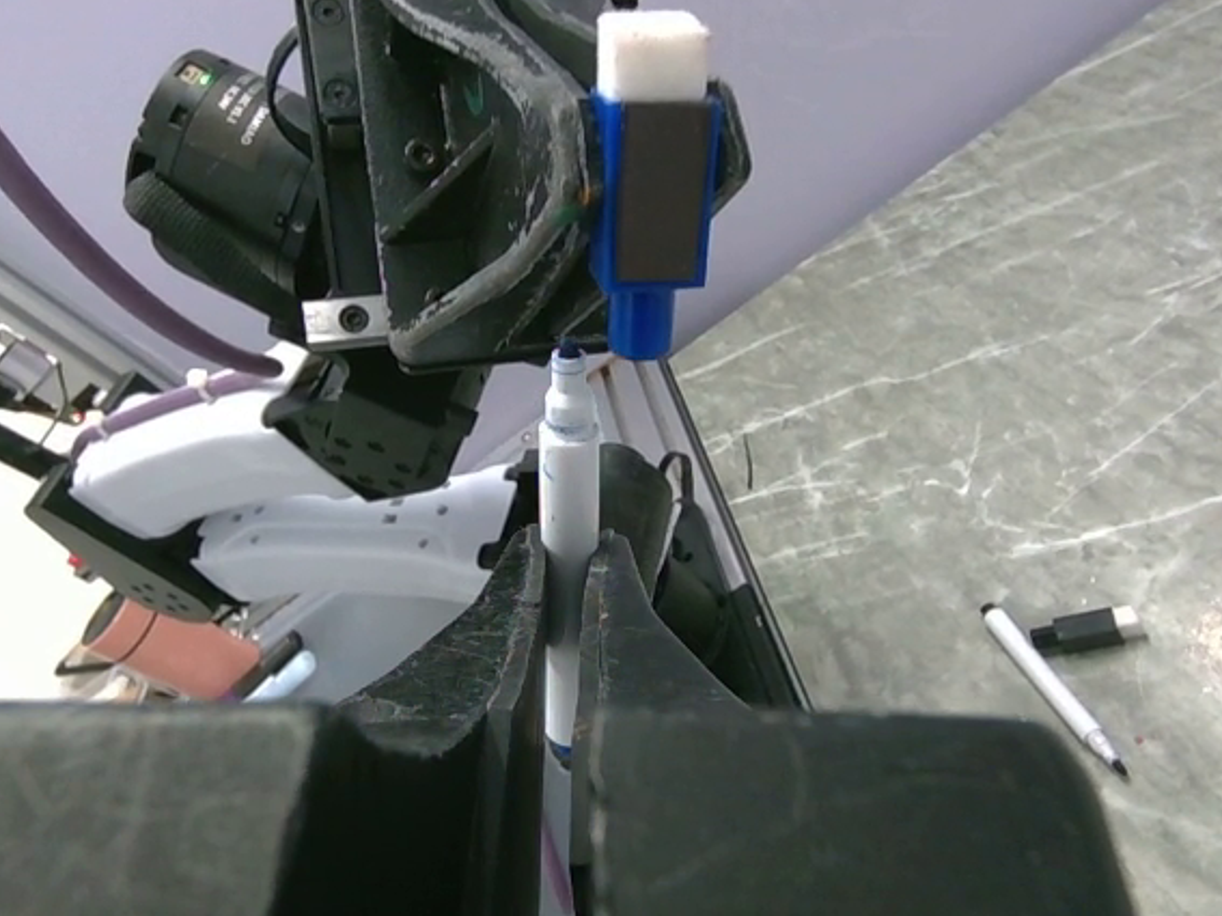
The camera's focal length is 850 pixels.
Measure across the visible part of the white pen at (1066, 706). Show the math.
True size ≈ 8.6 cm
Edge pixels: (984, 606), (1125, 777)
Size in the image = √((1125 - 984)² + (777 - 606)²) = 222 px
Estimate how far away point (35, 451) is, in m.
1.174
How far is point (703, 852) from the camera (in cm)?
3.1
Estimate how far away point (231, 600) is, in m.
0.462
